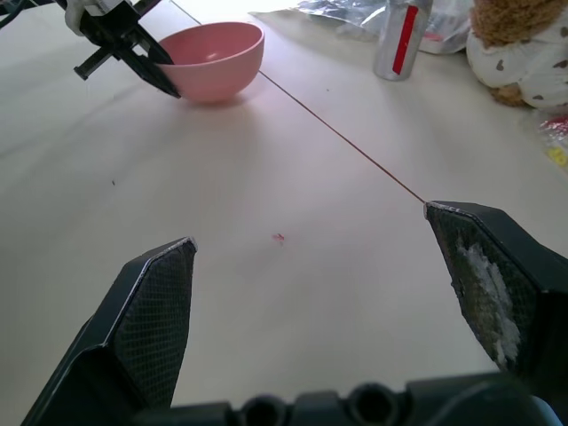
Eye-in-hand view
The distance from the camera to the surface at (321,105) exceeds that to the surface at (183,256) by 30.7 centimetres.
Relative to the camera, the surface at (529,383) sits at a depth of 6.2 centimetres.
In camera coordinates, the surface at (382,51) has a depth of 41.7 centimetres.
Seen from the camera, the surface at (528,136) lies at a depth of 36.6 centimetres.
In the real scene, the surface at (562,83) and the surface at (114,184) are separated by 44.8 centimetres, point to point.
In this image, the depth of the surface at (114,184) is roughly 33.1 centimetres.
